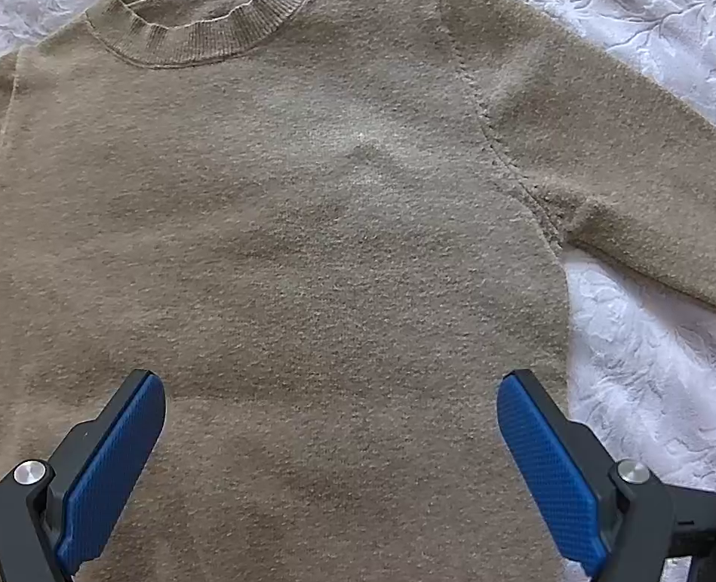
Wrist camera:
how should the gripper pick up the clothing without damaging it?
pinch a fold gently, don't yank
How far away does the spot at (437, 469) sit from the point where this was shot, in centimeters? Round it.
22 centimetres
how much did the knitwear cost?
can't tell from the photo
What distance separates the olive-brown knit sweater seen at (281, 250) from the camera, in centimeters? Round it.
24 centimetres
Distance from the spot at (623, 287) to the spot at (121, 75), in centimeters? Round it.
34 centimetres
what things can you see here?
a brown sweater, white patterned fabric, blue-padded gripper fingers
